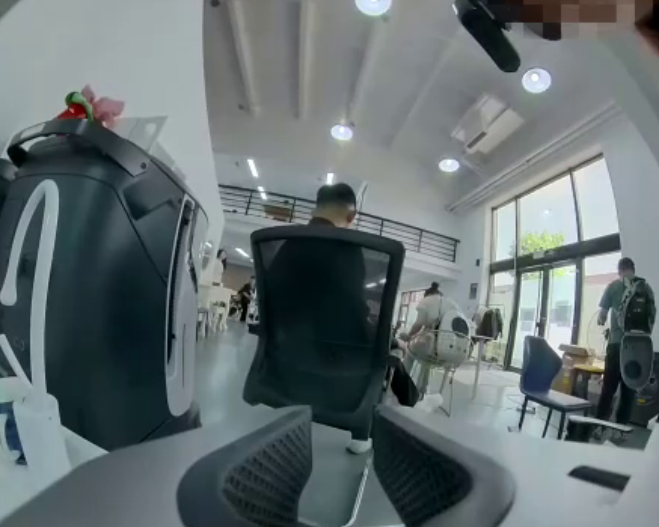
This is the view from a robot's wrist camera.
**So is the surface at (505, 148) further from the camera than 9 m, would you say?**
no

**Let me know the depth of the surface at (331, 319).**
0.69 m

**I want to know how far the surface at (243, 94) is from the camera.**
5.30 m

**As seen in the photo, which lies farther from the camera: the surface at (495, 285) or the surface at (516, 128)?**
the surface at (495, 285)

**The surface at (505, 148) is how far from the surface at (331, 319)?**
6.68 m

